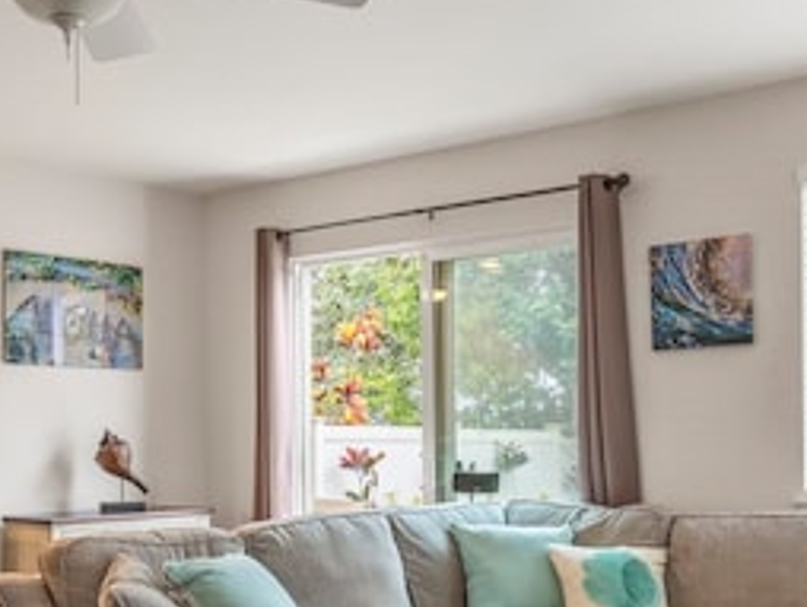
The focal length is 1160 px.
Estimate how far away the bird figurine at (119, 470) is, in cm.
557.8
